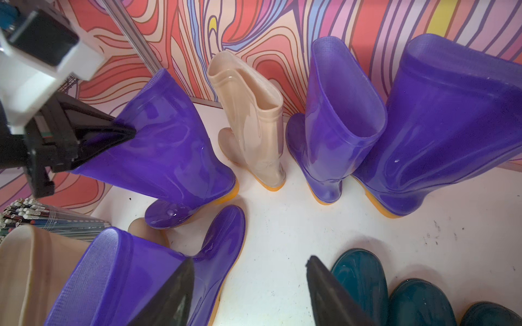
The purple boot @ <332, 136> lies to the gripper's right.
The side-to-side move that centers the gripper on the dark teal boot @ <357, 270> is 0.174 metres right.
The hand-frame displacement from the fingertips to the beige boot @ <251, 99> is 0.004 metres left, 0.049 metres up and 0.202 metres forward.
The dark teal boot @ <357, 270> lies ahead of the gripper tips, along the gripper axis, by 0.134 metres.
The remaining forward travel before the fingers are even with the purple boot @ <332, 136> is 0.136 metres.
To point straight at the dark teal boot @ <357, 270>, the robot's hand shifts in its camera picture down.
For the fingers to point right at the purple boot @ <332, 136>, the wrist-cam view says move up.
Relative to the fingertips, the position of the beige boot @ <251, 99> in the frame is higher.
